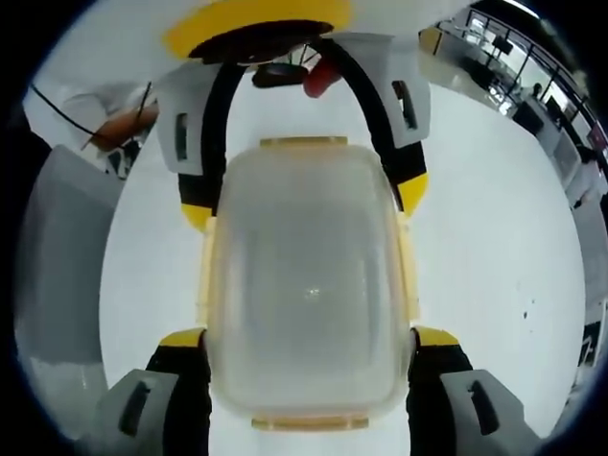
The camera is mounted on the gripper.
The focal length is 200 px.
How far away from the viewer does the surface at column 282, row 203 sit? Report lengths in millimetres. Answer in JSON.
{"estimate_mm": 166}
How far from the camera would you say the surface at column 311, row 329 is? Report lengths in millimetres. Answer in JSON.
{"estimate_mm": 130}
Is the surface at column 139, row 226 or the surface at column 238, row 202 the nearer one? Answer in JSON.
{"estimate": "surface at column 238, row 202"}
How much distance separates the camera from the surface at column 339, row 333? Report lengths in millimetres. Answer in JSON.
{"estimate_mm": 127}
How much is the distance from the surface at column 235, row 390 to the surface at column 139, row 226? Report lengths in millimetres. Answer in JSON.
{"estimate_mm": 221}
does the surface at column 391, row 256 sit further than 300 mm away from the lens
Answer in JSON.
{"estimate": false}
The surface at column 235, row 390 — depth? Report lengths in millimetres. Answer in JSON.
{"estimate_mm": 103}
